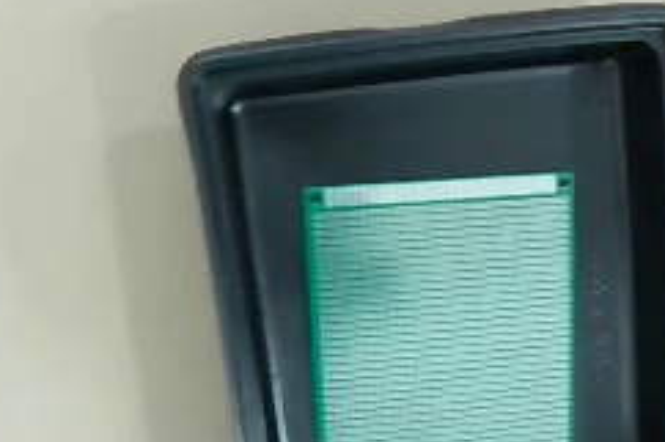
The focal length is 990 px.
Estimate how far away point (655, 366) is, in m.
0.282
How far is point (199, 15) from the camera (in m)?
0.267
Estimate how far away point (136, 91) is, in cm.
27.2
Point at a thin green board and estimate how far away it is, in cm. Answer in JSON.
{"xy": [446, 275], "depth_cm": 28.4}
